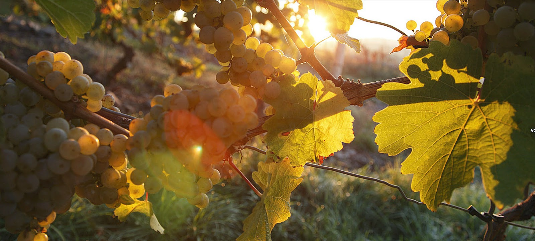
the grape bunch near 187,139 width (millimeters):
126
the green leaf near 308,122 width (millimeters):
107
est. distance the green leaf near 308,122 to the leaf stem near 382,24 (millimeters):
191
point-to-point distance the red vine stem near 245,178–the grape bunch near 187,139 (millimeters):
145
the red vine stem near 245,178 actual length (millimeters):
55
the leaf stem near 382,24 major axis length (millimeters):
69
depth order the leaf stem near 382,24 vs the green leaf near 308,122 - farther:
leaf stem
